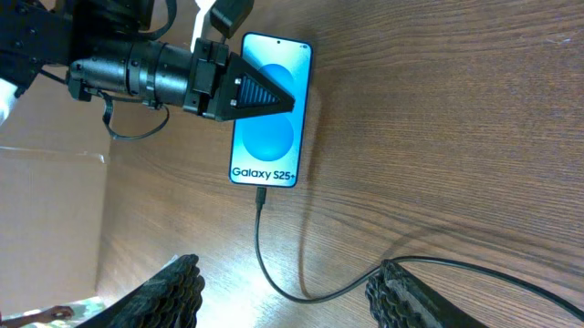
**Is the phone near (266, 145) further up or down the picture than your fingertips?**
up

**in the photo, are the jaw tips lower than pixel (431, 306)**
no

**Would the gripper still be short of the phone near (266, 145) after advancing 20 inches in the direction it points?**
no

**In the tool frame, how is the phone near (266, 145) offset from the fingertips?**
left: 2.6 centimetres, down: 4.5 centimetres and forward: 23.0 centimetres

